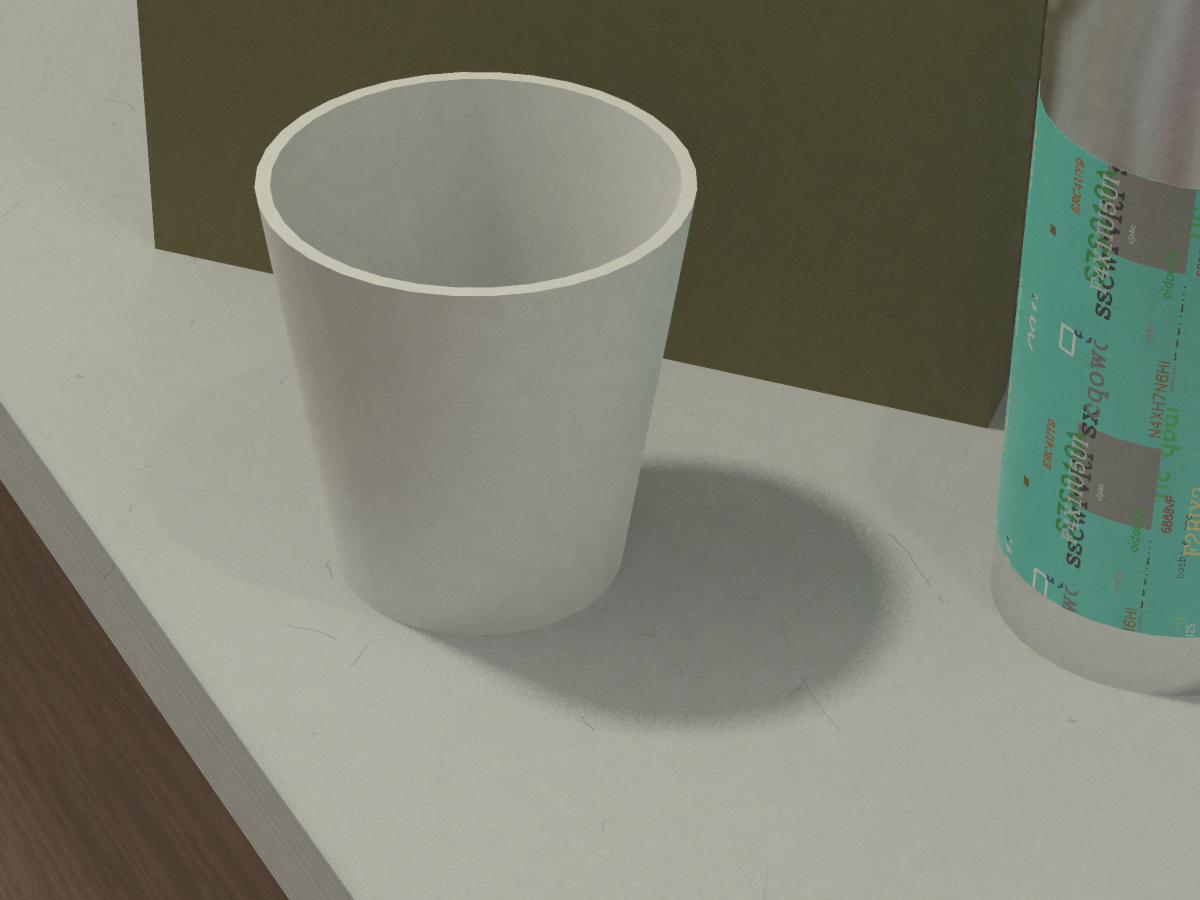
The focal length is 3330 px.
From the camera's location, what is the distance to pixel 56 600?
6.349 feet

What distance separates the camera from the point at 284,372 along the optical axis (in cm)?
76.5

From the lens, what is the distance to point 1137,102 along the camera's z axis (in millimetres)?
604

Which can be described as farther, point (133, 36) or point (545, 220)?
point (133, 36)

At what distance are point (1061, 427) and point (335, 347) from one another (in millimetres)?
142

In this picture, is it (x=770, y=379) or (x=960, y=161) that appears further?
(x=770, y=379)

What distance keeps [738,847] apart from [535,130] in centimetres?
16.0

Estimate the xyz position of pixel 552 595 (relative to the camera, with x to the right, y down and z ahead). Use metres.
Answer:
(-0.010, 0.030, 0.684)

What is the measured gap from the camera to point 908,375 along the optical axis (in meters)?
0.751

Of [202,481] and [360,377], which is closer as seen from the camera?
[360,377]

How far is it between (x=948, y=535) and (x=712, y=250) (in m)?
0.087

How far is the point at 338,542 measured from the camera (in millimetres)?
693

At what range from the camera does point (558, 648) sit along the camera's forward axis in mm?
683

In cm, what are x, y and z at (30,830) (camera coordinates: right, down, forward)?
(-30.3, 20.2, 177.1)

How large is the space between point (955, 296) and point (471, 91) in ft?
0.394

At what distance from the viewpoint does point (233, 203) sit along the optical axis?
2.601 feet

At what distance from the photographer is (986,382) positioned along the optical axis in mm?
744
